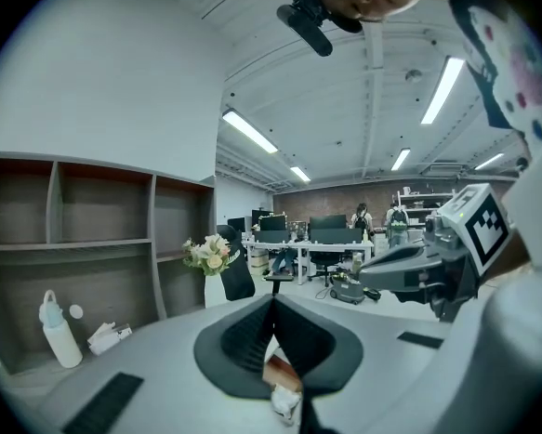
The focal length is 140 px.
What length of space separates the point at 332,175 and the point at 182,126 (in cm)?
504.9

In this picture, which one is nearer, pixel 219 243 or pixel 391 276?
pixel 391 276

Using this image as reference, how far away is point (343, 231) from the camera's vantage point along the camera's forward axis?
2.085 m

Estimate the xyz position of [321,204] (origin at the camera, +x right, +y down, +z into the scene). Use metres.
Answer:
(1.923, -0.473, 5.142)

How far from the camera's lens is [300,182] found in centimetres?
527.3

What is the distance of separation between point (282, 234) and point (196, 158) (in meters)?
2.264

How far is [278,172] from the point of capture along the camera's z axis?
15.197 ft

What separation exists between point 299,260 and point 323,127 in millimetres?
2631

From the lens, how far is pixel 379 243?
302.1 centimetres

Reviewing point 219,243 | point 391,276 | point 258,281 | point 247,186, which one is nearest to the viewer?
point 391,276

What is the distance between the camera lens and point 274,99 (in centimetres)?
177.1

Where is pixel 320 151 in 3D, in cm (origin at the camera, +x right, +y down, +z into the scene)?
(125.8, -169.9, 327.8)

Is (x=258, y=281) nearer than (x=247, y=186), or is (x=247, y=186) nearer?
(x=258, y=281)

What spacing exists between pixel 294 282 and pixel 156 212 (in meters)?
2.748

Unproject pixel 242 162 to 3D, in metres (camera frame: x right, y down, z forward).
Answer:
(-0.777, -1.496, 3.593)

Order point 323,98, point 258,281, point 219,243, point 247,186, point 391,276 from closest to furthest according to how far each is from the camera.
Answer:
point 391,276
point 219,243
point 323,98
point 258,281
point 247,186

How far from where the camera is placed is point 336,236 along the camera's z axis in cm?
215.7

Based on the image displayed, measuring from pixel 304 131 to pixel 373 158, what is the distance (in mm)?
2425

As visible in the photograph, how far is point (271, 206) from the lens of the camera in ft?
18.277

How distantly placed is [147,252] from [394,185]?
6.168m

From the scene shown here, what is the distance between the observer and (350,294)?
1600 millimetres

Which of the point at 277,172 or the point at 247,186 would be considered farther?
the point at 247,186

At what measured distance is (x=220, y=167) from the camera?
3966 millimetres
